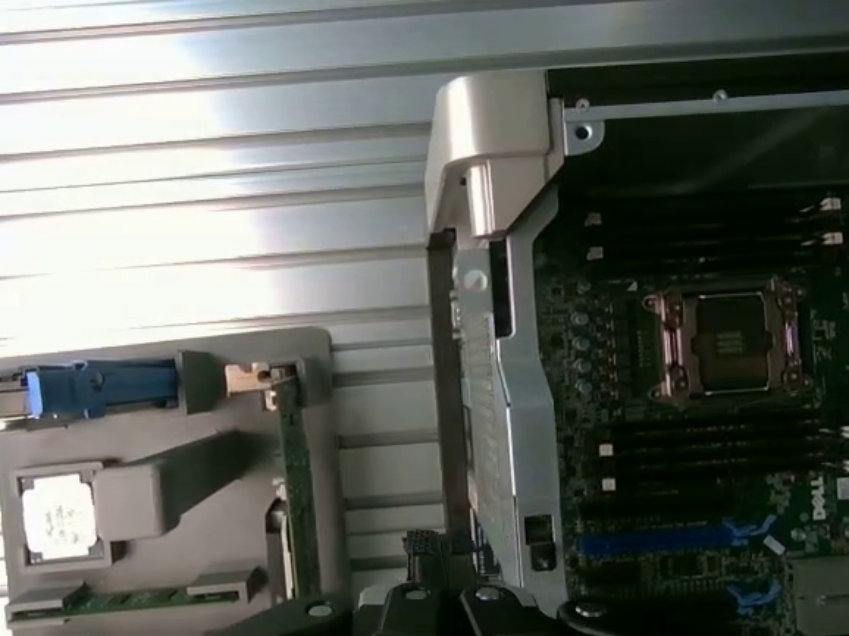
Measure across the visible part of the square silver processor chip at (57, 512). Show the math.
Actual size ≈ 5.0 cm
Edge pixels: (53, 476), (64, 558)
Size in the image = √((64 - 53)² + (558 - 476)²) = 83 px
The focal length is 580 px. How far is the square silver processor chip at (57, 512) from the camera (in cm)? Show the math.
Depth = focal length × actual size / size in the image = 580 × 5.0 / 83 = 34.9 cm
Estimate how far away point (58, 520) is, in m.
0.348
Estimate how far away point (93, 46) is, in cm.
37.3
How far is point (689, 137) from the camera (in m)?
0.241
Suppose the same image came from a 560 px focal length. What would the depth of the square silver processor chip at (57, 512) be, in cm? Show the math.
Depth = focal length × actual size / size in the image = 560 × 5.0 / 83 = 33.7 cm
